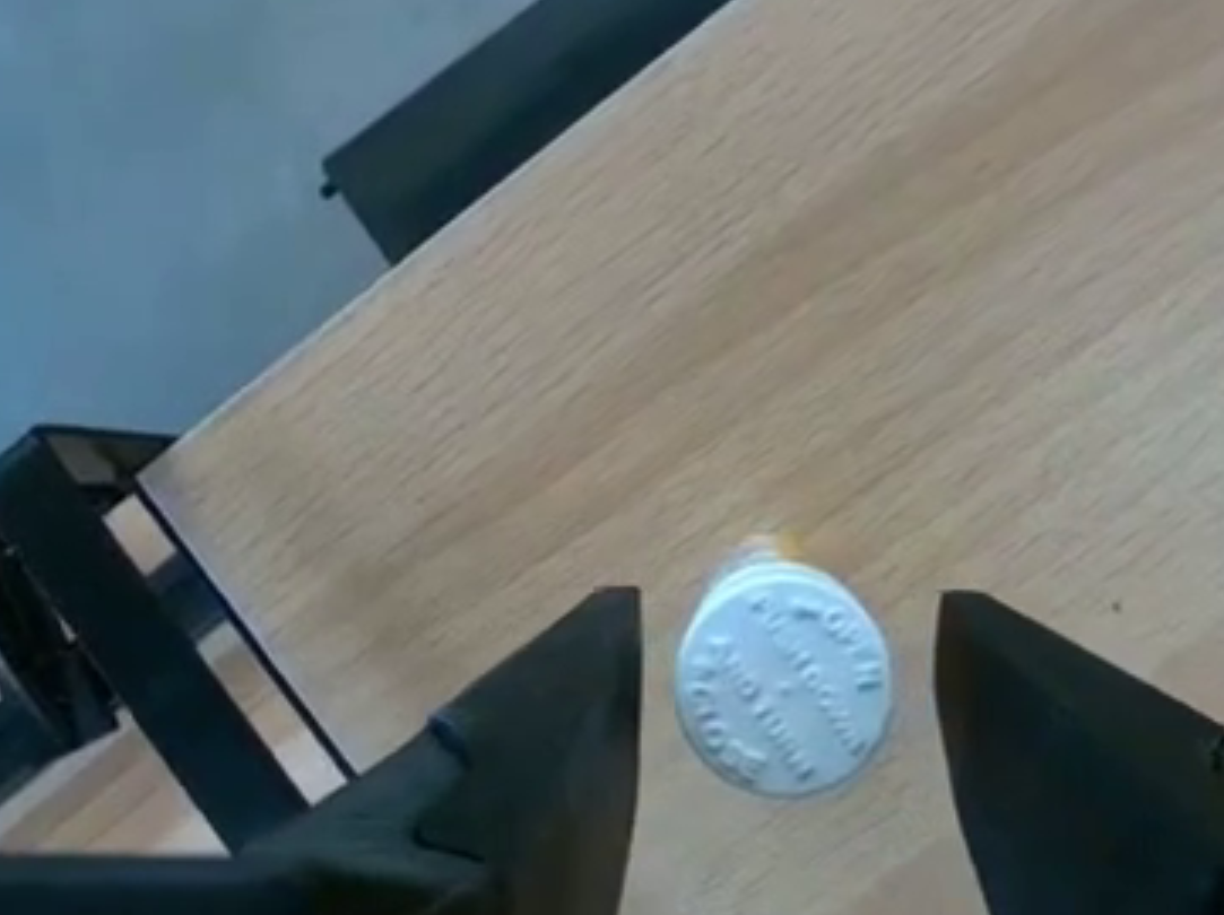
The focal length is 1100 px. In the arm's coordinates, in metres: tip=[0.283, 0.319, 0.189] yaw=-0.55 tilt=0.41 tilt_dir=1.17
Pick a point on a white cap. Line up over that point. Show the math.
White cap: at (781, 676)
Going straight down, the gripper lands at: (811, 645)
Offset right in the picture ≈ -0.003 m
Offset up in the picture ≈ -0.001 m
Picture right, in the arm's axes = (cos(yaw), sin(yaw)) = (cos(-0.55), sin(-0.55)) = (0.853, -0.523)
Picture up, in the arm's axes = (-sin(yaw), cos(yaw)) = (0.523, 0.853)
Move = offset right × picture right + offset up × picture up = -0.003 × (0.853, -0.523) + (-0.001) × (0.523, 0.853) = (-0.003, 0.001) m
Target = tip + move = (0.283, 0.319) + (-0.003, 0.001) = (0.280, 0.320) m
Distance to move = √((-0.003)² + 0.001²) = 0.003 m
Lined up before the move (within 0.02 m)? 0.003 < 0.02, so yes
